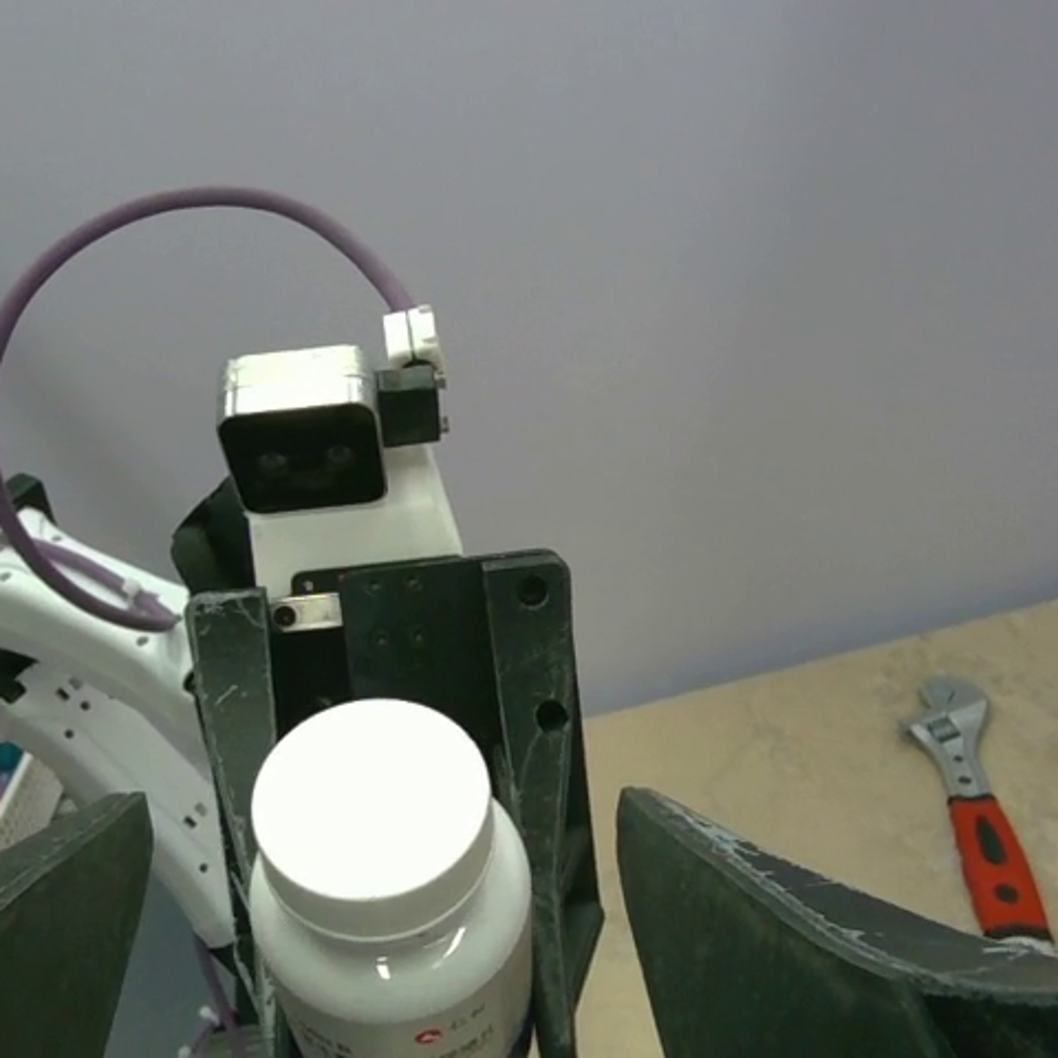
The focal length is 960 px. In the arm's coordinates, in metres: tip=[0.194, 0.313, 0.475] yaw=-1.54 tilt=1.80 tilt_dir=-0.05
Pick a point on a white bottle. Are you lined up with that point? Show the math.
White bottle: at (391, 871)
Where the gripper would land, going straight down: (390, 809)
Gap right in the picture ≈ 0.000 m
Gap up in the picture ≈ -0.010 m
Picture right, in the arm's axes = (cos(yaw), sin(yaw)) = (cos(-1.54), sin(-1.54)) = (0.031, -1.000)
Picture up, in the arm's axes = (-sin(yaw), cos(yaw)) = (1.000, 0.031)
Move = gap right * picture right + gap up * picture up = 0.000 * (0.031, -1.000) + (-0.010) * (1.000, 0.031) = (-0.010, 0.000) m
Goal = tip + move = (0.194, 0.313) + (-0.010, 0.000) = (0.184, 0.313) m
Length of the move = sqrt((-0.010)^2 + 0.000^2) = 0.010 m
Lined up (within 0.02 m)? 0.010 < 0.02, so yes
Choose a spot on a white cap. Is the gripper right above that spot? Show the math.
White cap: at (371, 794)
Where the gripper would land, going straight down: (390, 809)
Gap right in the picture ≈ -0.003 m
Gap up in the picture ≈ 0.004 m
Picture right, in the arm's axes = (cos(yaw), sin(yaw)) = (cos(-1.54), sin(-1.54)) = (0.031, -1.000)
Picture up, in the arm's axes = (-sin(yaw), cos(yaw)) = (1.000, 0.031)
Move = gap right * picture right + gap up * picture up = -0.003 * (0.031, -1.000) + 0.004 * (1.000, 0.031) = (0.004, 0.003) m
Goal = tip + move = (0.194, 0.313) + (0.004, 0.003) = (0.198, 0.316) m
Length of the move = sqrt(0.004^2 + 0.003^2) = 0.005 m
Lined up (within 0.02 m)? 0.005 < 0.02, so yes
